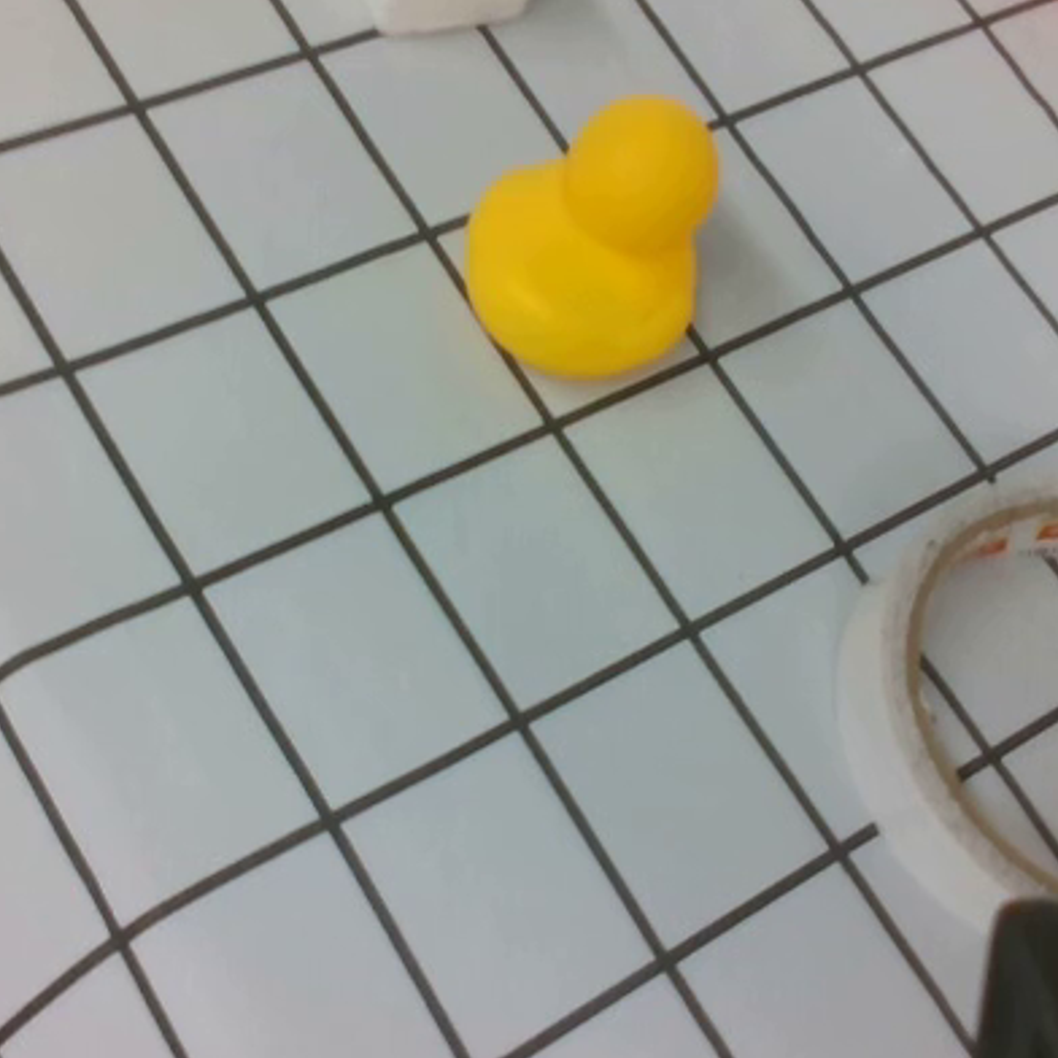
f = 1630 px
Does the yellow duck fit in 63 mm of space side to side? Yes
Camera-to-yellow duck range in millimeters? 310 mm
